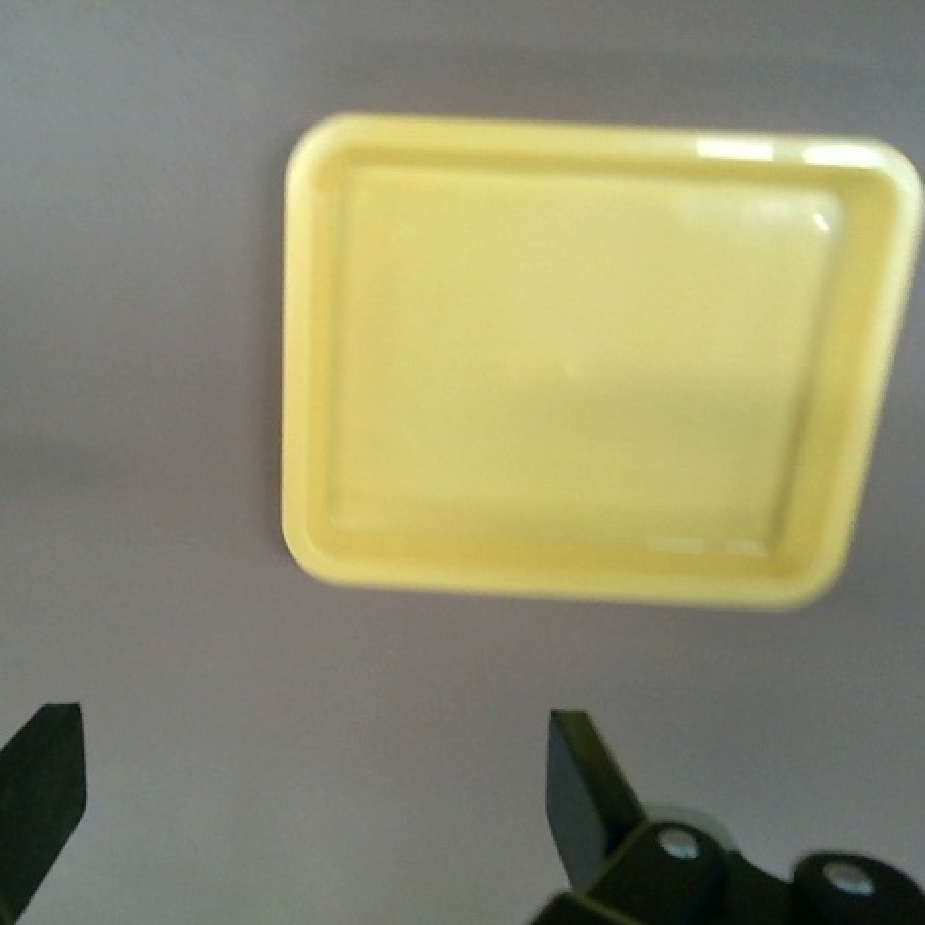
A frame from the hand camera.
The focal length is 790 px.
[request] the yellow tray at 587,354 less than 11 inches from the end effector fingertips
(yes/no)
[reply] No.
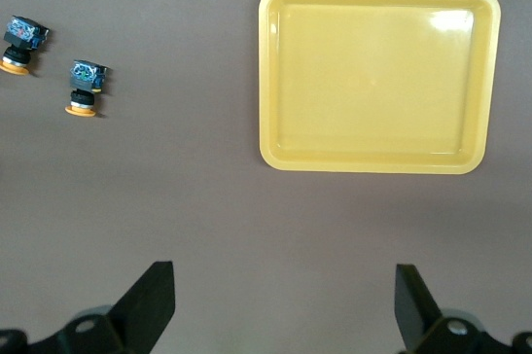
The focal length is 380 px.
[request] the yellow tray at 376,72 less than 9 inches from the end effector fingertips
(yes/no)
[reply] No.
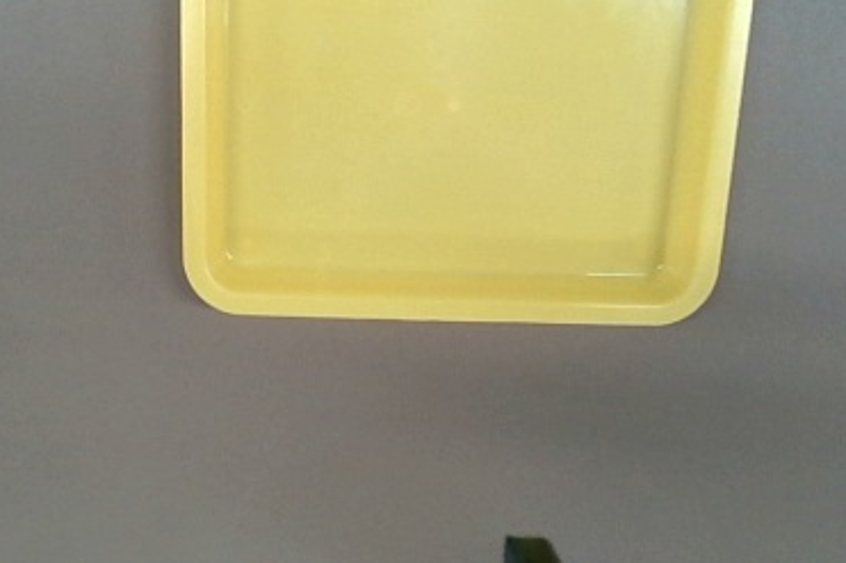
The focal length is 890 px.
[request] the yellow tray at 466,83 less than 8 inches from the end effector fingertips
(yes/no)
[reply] No.
